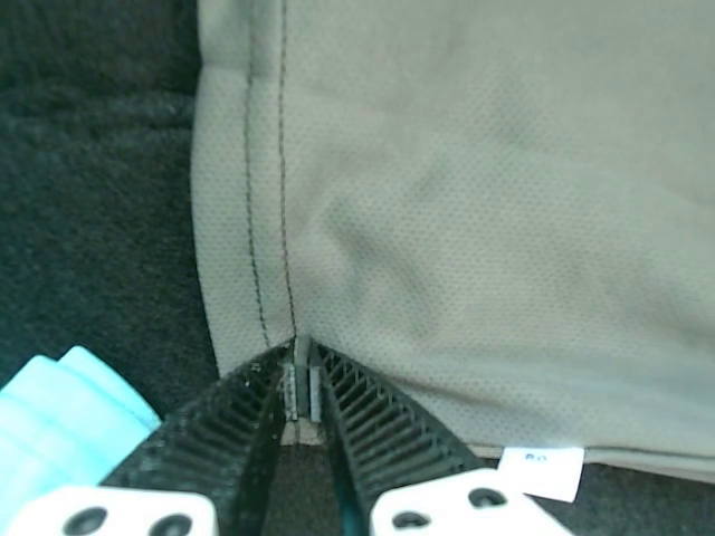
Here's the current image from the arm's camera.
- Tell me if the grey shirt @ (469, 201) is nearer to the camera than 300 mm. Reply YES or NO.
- YES
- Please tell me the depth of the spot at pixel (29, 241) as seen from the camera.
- Measured from the camera, the spot at pixel (29, 241) is 137 mm away.
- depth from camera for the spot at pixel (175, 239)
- The range from the camera to the spot at pixel (175, 239) is 137 mm.
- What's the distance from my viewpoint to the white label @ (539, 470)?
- In this image, the depth of the white label @ (539, 470) is roughly 154 mm.
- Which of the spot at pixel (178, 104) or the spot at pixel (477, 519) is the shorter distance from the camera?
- Weighing the spot at pixel (178, 104) against the spot at pixel (477, 519) for camera distance, the nearer is the spot at pixel (477, 519).
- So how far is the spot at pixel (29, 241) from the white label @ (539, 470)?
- Measured point to point, the spot at pixel (29, 241) and the white label @ (539, 470) are 160 mm apart.
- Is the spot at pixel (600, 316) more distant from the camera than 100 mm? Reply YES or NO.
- YES
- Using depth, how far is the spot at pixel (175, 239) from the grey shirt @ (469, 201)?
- Measured in 3D, the distance from the spot at pixel (175, 239) to the grey shirt @ (469, 201) is 82 mm.
